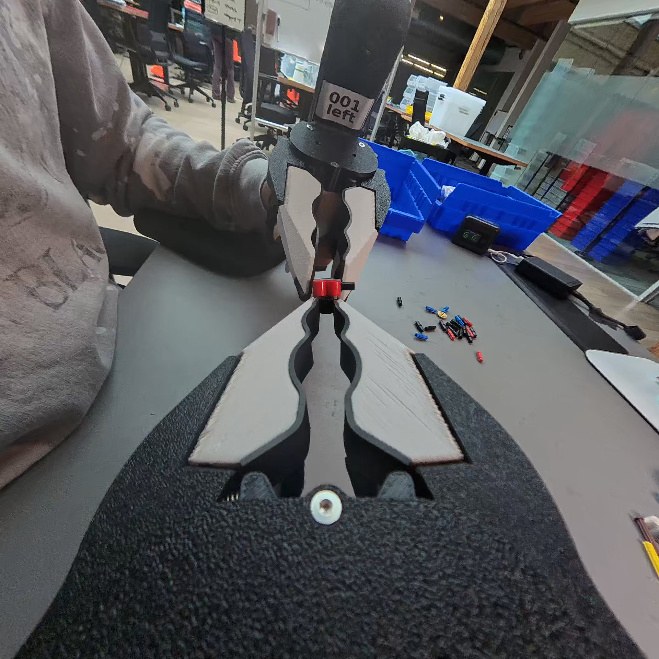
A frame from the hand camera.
The point at (10, 258) is at a depth of 14.6 centimetres.
From the point at (165, 282) to the point at (10, 258) it is 13.0 centimetres.
Seen from the camera, the point at (631, 290) lies at a depth of 320.5 centimetres.
The distance between the lens and the point at (165, 282) is 27.5 centimetres.
The point at (455, 327) sits 34.9 centimetres from the camera.
Along the camera's viewing axis, the point at (44, 364) is 14.7 centimetres out.
Between the point at (561, 76) and the point at (31, 23), the greater distance from the camera belongs to the point at (561, 76).
